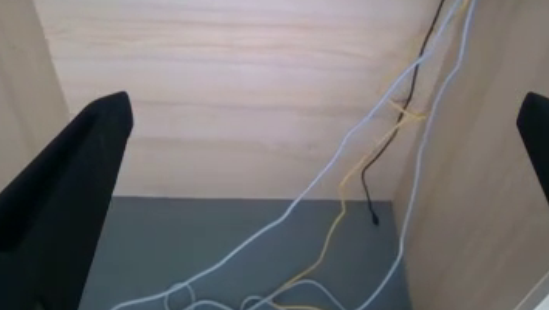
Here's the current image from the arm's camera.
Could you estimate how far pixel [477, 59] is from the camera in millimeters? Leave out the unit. 766
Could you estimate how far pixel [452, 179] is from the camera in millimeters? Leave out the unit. 856
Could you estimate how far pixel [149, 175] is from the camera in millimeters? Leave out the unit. 1107
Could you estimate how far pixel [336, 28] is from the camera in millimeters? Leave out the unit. 837
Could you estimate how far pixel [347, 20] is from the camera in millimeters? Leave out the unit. 827
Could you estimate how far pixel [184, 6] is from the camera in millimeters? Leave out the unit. 806
